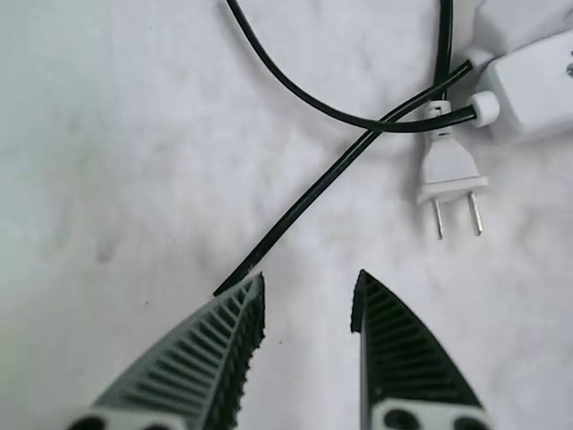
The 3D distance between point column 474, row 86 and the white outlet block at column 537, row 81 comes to 2.5 centimetres.
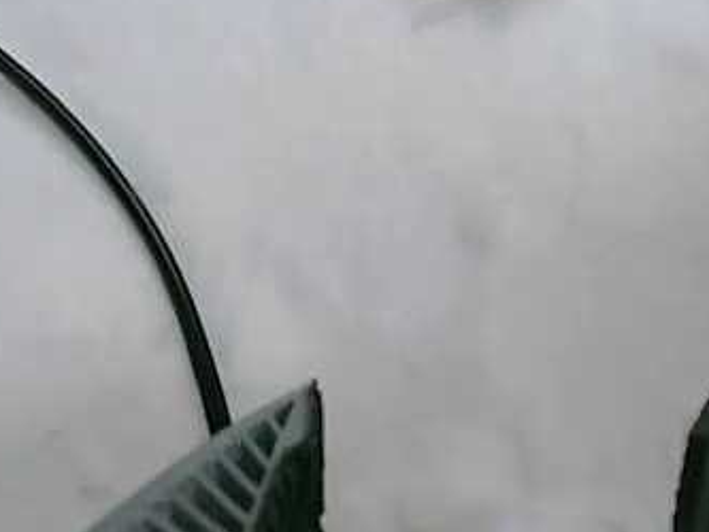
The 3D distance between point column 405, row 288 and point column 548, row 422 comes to 3.1 centimetres.
